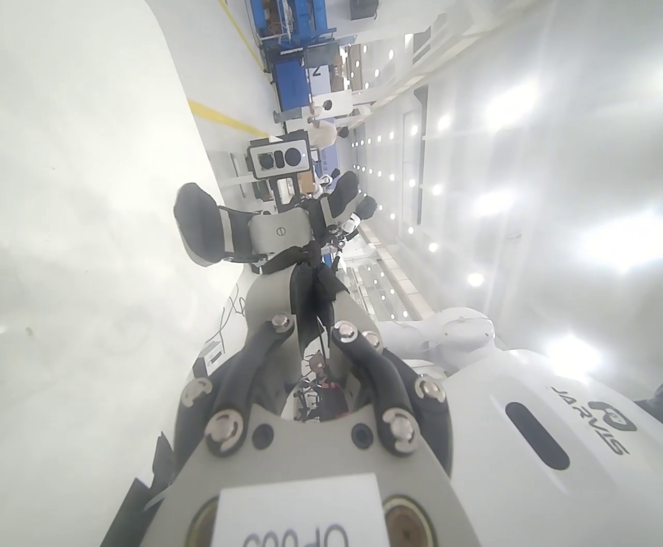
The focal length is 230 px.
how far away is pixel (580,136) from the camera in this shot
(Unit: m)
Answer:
2.78
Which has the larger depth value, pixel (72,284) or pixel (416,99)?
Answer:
pixel (416,99)
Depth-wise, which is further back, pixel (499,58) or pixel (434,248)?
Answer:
pixel (434,248)
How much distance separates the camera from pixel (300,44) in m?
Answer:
4.95
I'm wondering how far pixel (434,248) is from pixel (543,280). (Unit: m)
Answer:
2.38
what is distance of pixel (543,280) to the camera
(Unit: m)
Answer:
3.40
